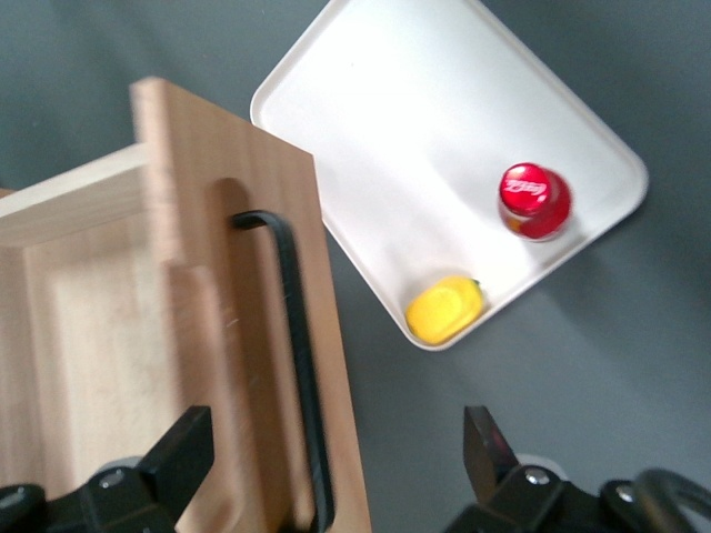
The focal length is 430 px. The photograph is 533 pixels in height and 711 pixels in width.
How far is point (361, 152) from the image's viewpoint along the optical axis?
499 mm

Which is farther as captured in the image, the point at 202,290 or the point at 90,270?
the point at 90,270

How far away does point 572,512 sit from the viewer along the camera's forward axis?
0.296 ft

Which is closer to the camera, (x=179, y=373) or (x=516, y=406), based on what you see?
(x=179, y=373)

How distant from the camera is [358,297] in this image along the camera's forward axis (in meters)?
0.503

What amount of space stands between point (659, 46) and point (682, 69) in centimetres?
3.0

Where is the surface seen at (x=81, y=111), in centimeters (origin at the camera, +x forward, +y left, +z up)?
(69.0, 45.4, 25.4)

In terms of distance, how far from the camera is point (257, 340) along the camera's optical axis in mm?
184

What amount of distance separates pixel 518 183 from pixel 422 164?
0.208m

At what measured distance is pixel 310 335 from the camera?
192 mm

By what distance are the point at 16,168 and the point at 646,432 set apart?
100.8 cm

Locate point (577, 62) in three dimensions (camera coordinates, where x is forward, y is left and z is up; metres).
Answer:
(0.412, -0.210, 0.199)

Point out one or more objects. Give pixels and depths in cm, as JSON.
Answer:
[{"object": "bar", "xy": [298, 365], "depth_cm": 17.7}]

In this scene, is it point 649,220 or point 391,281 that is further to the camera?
point 391,281

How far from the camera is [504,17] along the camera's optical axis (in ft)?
1.434

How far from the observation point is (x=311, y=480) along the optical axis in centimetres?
17.6

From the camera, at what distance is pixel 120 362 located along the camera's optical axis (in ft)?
0.980

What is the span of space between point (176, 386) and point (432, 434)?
1.235 ft
